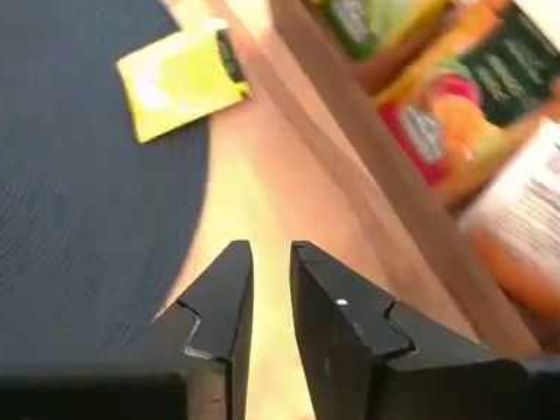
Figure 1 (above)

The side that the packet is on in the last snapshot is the left.
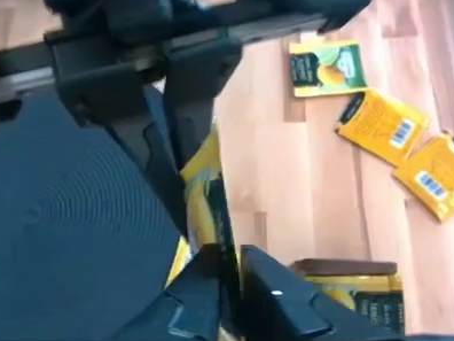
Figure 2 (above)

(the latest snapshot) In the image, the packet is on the right.
